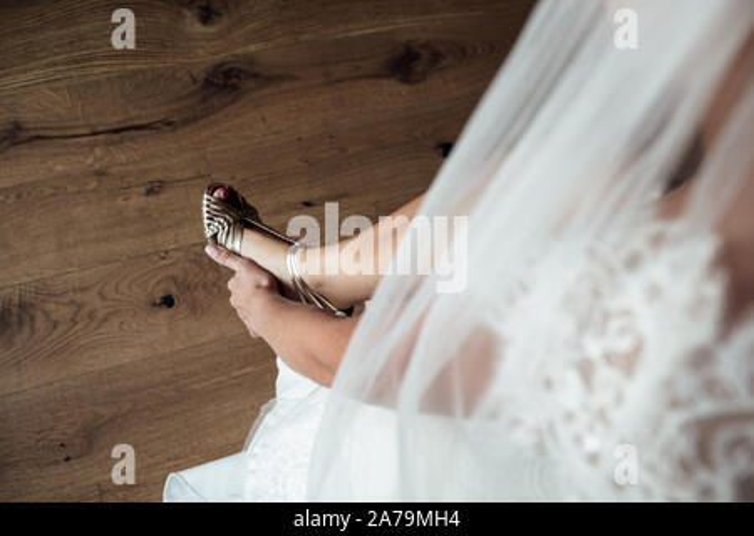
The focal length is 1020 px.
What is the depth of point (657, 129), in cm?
74.1
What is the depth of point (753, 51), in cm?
71.1
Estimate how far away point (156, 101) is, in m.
1.34
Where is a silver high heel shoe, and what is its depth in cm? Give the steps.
Position in the image: (248, 216)
Opposite edges: (205, 195), (349, 315)
Size in the image = sqrt((349 - 205)**2 + (315 - 195)**2) = 187 px
Real size ~ 22.0 cm
Distance from the camera = focal length * real size / size in the image = 1020 * 22.0 / 187 = 120.0 cm
